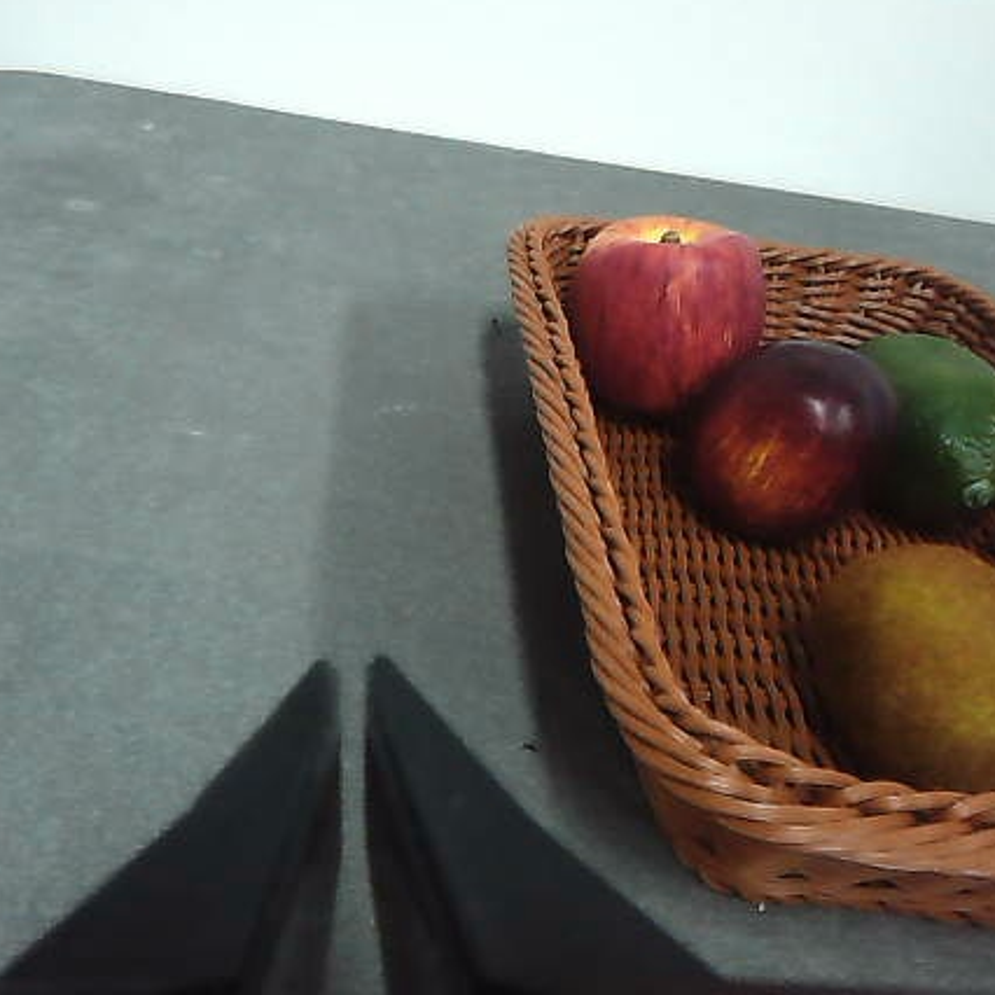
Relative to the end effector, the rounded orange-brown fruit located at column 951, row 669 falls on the right.
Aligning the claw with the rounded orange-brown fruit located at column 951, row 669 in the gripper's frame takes 142 millimetres to the right and 71 millimetres down.
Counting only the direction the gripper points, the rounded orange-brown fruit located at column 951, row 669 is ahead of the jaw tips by 115 millimetres.
